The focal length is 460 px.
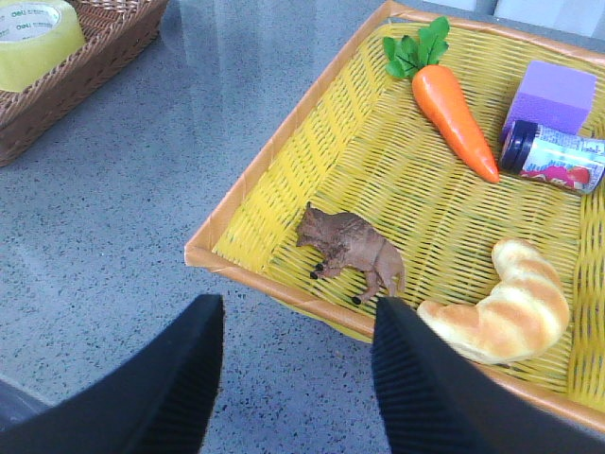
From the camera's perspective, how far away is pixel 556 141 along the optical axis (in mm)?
397

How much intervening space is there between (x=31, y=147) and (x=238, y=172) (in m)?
0.196

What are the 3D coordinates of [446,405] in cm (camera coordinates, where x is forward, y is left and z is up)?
(7.0, -2.2, -2.8)

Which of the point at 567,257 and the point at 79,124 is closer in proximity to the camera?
the point at 567,257

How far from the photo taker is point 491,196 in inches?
16.26

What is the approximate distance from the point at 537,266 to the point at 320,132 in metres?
0.196

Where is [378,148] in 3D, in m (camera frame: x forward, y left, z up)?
(0.446, -0.076, 0.065)

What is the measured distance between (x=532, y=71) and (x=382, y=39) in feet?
0.491

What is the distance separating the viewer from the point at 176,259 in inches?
14.61

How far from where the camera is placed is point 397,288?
0.339 meters

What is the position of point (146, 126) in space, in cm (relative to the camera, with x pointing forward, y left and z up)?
(46.6, 15.3, 8.9)

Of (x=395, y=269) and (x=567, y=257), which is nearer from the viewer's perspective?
(x=395, y=269)

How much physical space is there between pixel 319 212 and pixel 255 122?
164 millimetres

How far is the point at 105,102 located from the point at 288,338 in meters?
0.320

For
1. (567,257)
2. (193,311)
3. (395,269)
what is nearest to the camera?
(193,311)

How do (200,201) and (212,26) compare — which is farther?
(212,26)

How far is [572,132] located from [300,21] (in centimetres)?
35.4

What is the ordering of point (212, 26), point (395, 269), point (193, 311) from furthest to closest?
point (212, 26), point (395, 269), point (193, 311)

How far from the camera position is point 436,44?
489 millimetres

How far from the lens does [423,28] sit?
0.489m

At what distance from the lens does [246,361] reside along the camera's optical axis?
0.316 meters

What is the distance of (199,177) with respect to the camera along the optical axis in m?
0.427

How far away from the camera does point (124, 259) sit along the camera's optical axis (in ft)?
1.213
